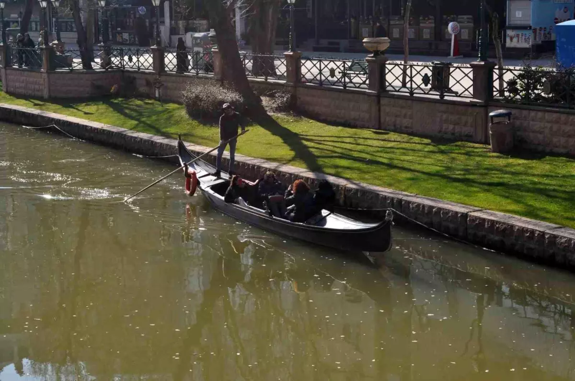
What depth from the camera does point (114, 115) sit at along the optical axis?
2614cm

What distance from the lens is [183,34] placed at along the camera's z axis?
49.6 m

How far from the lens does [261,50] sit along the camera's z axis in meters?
28.9

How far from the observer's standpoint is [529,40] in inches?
1235

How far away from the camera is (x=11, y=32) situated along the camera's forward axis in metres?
53.3

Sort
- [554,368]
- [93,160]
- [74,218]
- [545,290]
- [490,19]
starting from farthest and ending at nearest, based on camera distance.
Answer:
[490,19], [93,160], [74,218], [545,290], [554,368]

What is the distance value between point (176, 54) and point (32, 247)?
15.1m

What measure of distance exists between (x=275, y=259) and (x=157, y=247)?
2.26 metres

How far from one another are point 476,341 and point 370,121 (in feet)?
37.6

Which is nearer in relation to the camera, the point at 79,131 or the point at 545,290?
the point at 545,290

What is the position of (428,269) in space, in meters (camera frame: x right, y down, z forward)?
(2.25, 1.27, 12.81)

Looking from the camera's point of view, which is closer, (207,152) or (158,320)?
(158,320)

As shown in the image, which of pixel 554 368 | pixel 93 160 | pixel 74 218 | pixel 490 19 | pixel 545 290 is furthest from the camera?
pixel 490 19

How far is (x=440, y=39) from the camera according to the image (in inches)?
1426

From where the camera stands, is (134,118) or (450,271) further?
(134,118)

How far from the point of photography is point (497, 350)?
9.90 meters

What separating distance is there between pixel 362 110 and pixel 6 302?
1189cm

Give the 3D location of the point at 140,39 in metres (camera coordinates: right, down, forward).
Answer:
(-9.33, -9.60, 50.84)

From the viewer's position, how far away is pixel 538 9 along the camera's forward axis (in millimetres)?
31109

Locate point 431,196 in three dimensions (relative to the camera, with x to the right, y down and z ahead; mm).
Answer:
(2602, 99, 14422)

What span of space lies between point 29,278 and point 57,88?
1881 centimetres

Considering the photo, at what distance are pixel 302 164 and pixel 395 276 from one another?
5.67m

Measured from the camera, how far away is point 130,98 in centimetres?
2908
